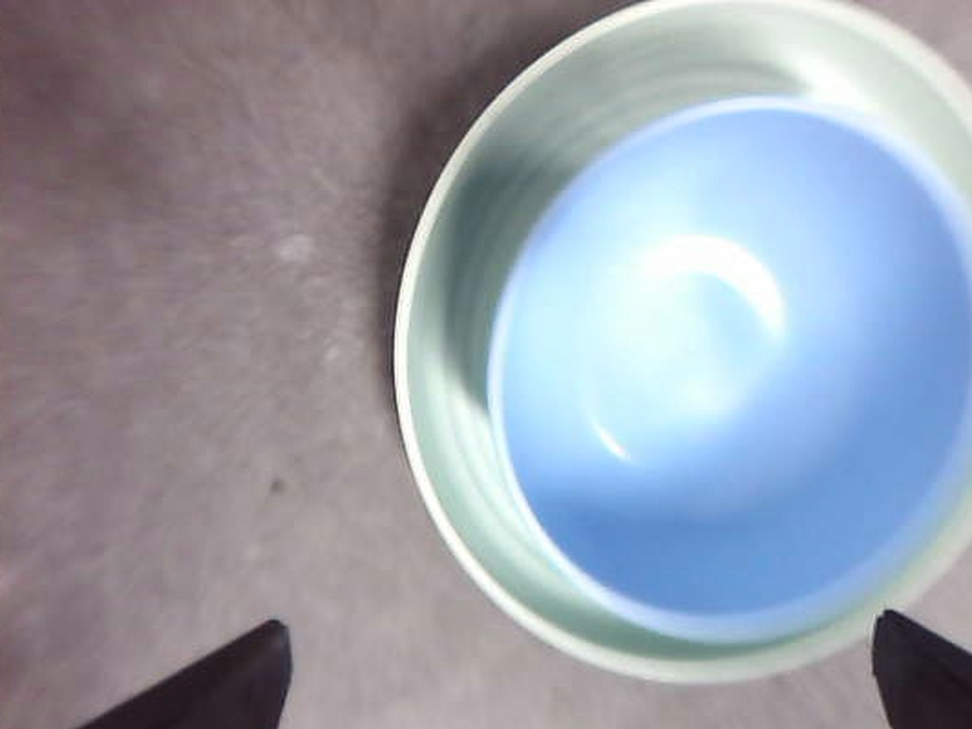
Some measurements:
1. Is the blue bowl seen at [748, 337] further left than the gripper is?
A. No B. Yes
A. No
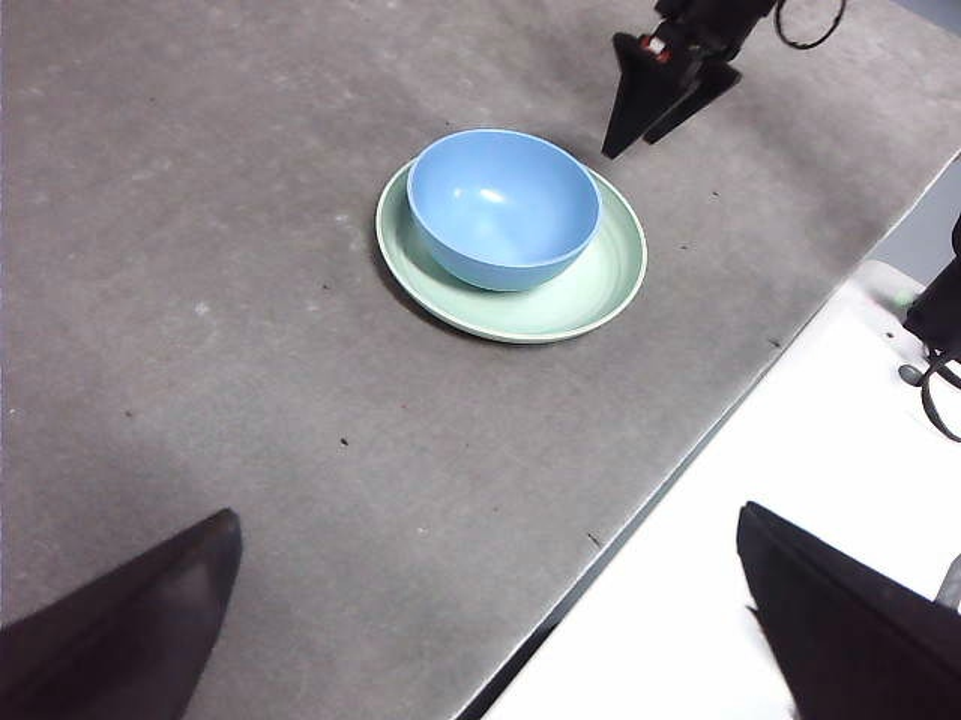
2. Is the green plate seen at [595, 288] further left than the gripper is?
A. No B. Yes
A. No
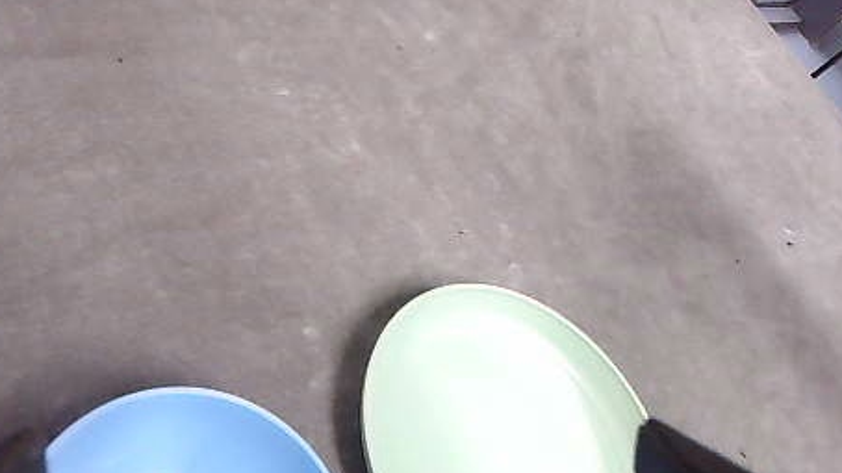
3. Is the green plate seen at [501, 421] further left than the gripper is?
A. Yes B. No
B. No
